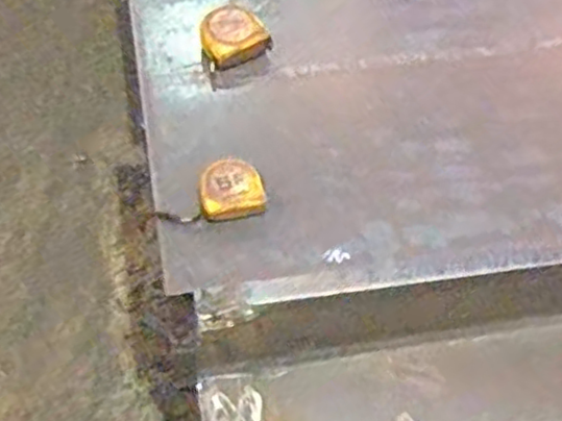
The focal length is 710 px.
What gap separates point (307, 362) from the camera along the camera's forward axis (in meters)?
0.881

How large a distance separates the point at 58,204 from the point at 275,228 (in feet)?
3.163

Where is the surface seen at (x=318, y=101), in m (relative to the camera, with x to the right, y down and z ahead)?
(0.046, -0.134, 0.876)

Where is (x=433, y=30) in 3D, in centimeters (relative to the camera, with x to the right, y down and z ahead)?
(19.8, -23.4, 92.8)

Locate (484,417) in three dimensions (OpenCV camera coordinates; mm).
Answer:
(247, 252, 869)

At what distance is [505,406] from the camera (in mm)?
873

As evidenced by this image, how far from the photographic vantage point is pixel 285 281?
70.7 centimetres

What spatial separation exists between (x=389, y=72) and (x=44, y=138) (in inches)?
39.65

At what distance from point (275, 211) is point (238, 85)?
0.184 m

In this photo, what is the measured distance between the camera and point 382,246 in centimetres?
79.3

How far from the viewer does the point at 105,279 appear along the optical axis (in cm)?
153.2

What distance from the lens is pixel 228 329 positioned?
75.0cm

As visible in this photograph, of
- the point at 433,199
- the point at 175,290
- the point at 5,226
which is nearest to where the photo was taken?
the point at 175,290

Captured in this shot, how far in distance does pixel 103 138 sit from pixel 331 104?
0.896m

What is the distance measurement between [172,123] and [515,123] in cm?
42.3

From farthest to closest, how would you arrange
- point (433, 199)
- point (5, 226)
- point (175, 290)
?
point (5, 226) → point (433, 199) → point (175, 290)

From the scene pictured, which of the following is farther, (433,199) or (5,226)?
(5,226)

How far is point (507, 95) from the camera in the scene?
2.969 feet

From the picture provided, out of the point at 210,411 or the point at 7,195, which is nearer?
the point at 210,411

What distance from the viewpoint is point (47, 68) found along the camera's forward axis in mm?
1624

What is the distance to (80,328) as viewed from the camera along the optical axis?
1.478 meters

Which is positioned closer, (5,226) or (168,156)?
(168,156)

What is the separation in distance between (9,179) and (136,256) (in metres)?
0.349
